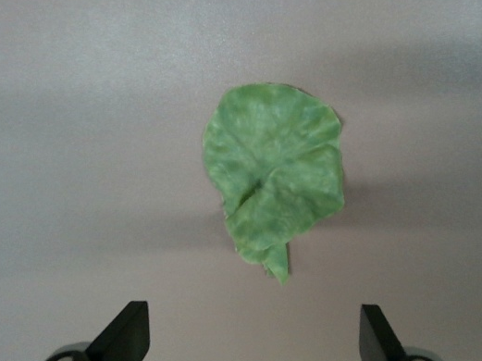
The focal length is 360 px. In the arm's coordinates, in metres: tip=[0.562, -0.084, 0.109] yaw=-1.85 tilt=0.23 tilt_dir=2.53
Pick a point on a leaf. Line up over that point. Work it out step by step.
Leaf: at (272, 178)
Going straight down, the gripper lands at: (273, 230)
Gap right in the image ≈ -0.001 m
Gap up in the image ≈ 0.038 m
Image right, in the arm's axes = (cos(yaw), sin(yaw)) = (cos(-1.85), sin(-1.85)) = (-0.276, -0.961)
Image up, in the arm's axes = (-sin(yaw), cos(yaw)) = (0.961, -0.276)
Move = gap right × image right + gap up × image up = -0.001 × (-0.276, -0.961) + 0.038 × (0.961, -0.276) = (0.037, -0.010) m
New position = tip + move = (0.562, -0.084) + (0.037, -0.010) = (0.599, -0.094) m
Distance to move = √(0.037² + (-0.010)²) = 0.038 m
Lined up already (within 0.02 m)? 0.038 ≥ 0.02, so no
